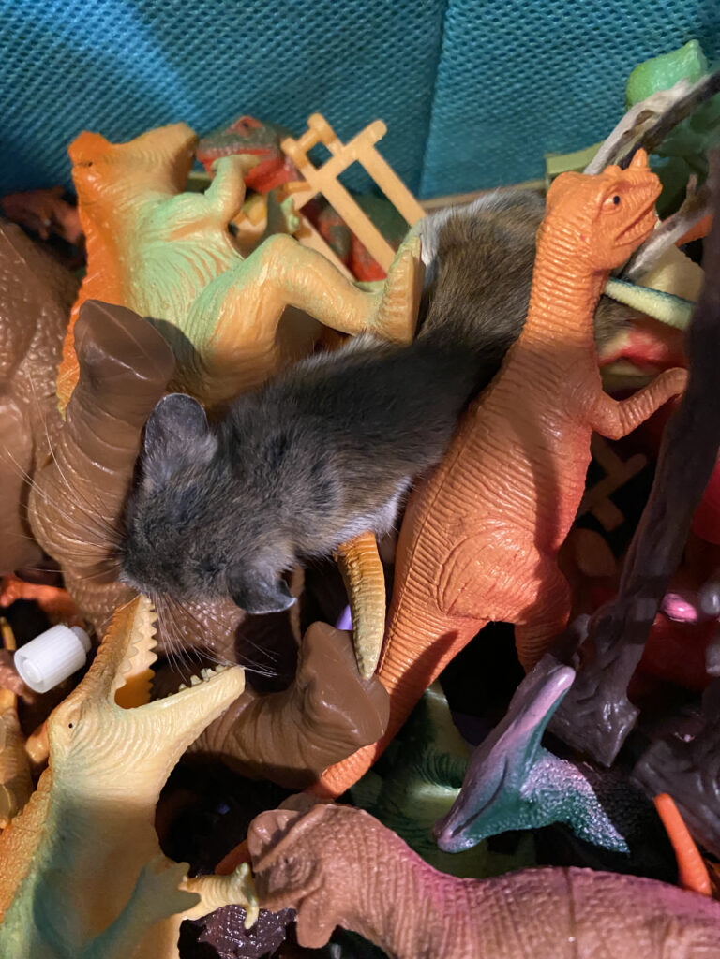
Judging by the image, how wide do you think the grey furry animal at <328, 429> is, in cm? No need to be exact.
roughly 3 cm

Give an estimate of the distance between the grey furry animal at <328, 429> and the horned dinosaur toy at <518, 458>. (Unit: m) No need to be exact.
It comes to 0.03 m.

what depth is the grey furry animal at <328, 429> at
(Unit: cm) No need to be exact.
The depth is 17 cm.

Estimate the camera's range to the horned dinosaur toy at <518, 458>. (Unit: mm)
160 mm, roughly.

